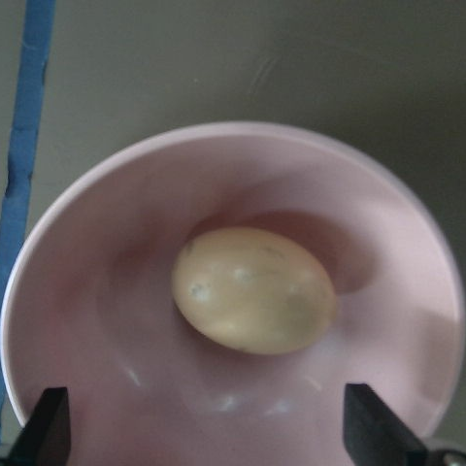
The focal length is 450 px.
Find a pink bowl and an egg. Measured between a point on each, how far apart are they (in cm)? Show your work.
Pink bowl: pixel (92, 325), depth ~ 16.8 cm
Egg: pixel (252, 290), depth ~ 14.3 cm
Difference across the image ~ 5.8 cm
Depth difference = 16.8 - 14.3 = 2.5 cm
Distance = sqrt(difference across the image**2 + depth difference**2) = sqrt(5.8**2 + 2.5**2) = 6.3 cm
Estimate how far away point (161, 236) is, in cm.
16.6
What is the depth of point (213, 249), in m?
0.148
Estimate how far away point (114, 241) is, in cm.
15.8
